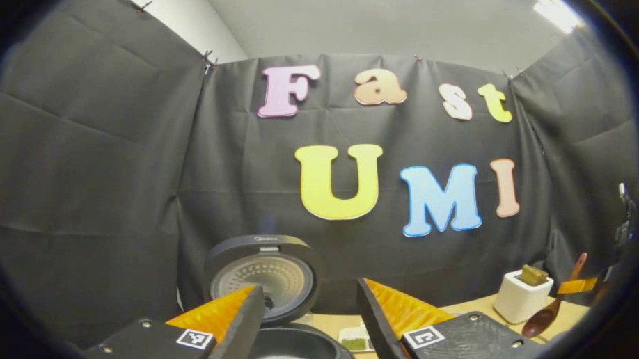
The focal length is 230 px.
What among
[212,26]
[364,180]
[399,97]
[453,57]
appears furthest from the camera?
[453,57]

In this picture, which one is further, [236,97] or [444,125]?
[236,97]

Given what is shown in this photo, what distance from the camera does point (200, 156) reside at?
92.5 cm

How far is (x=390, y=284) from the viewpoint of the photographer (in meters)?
0.78

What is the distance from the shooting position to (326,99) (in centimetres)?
99.3

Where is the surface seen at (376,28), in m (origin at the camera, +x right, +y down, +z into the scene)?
(0.684, -1.942, 1.923)

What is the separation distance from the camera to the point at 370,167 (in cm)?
87.1

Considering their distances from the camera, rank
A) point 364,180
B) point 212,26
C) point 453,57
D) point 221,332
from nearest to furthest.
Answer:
point 221,332
point 364,180
point 212,26
point 453,57

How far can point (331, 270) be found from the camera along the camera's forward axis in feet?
2.63

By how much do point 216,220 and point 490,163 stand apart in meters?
1.30

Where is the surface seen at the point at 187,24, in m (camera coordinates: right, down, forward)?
(-1.145, -1.549, 1.215)

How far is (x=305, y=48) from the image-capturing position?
2.47 metres

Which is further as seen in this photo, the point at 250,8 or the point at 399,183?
the point at 250,8

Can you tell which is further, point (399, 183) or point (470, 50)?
point (470, 50)

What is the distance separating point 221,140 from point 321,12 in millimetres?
2114

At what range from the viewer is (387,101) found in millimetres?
959

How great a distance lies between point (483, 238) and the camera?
2.524 feet

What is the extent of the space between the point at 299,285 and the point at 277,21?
2.87 meters

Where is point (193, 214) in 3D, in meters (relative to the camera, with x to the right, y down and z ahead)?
(-0.549, 0.180, 0.854)

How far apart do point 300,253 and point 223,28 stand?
2.87 metres

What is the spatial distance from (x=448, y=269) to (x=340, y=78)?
1.14 metres

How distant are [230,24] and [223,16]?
18.4 cm

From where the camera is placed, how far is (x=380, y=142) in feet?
3.00
